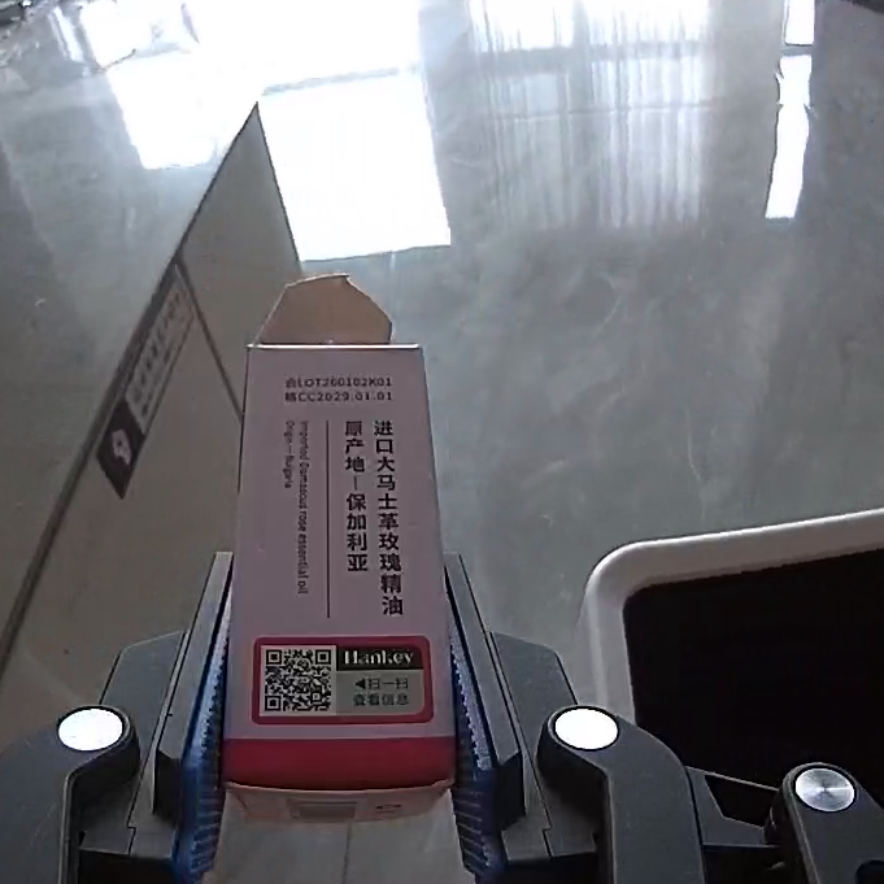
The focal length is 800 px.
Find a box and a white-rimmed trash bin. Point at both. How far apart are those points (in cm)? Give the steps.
Box: at (336, 649), depth ≈ 9.0 cm
White-rimmed trash bin: at (856, 644), depth ≈ 32.8 cm
Difference across the image ≈ 28.6 cm
Depth difference = 32.8 − 9.0 = 23.8 cm
Total distance = √(difference across the image² + depth difference²) = √(28.6² + 23.8²) = 37.2 cm
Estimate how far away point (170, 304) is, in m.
0.36
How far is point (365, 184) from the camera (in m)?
1.19
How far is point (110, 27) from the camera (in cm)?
229.6
